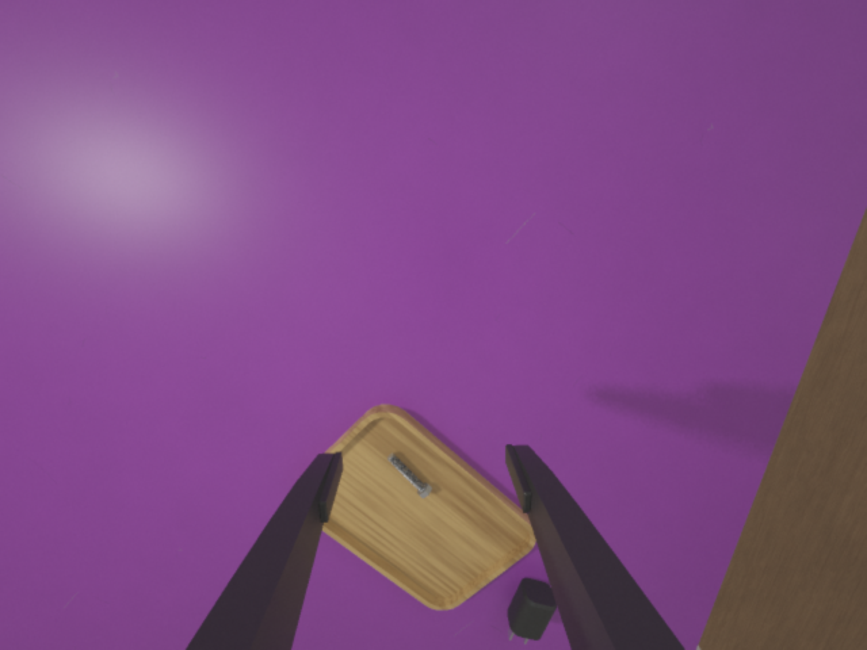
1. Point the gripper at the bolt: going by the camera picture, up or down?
down
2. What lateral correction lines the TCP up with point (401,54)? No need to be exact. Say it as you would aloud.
nine millimetres to the left
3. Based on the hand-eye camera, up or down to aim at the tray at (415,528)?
down
